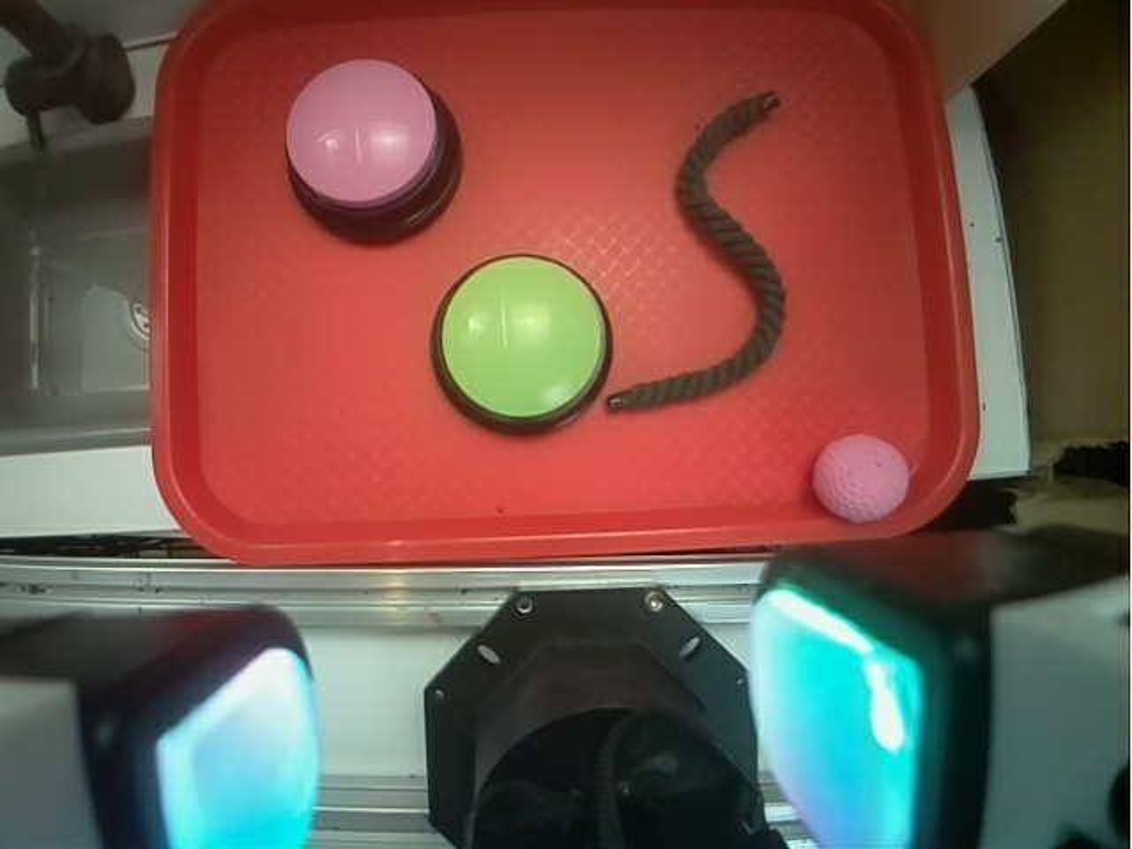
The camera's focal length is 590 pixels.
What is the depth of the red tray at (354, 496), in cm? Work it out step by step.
Physical size ≈ 41.3 cm
Edges: (152, 282), (963, 282)
Size in pixels = 963 − 152 = 811 px
Distance = focal length × physical size ÷ size in pixels = 590 × 41.3 ÷ 811 = 30.0 cm
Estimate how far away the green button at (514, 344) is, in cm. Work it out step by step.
Physical size ≈ 8.1 cm
Edges: (434, 344), (611, 344)
Size in pixels = 611 − 434 = 177 px
Distance = focal length × physical size ÷ size in pixels = 590 × 8.1 ÷ 177 = 27.0 cm
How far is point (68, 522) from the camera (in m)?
0.301
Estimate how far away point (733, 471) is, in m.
0.292
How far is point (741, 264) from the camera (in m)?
0.285
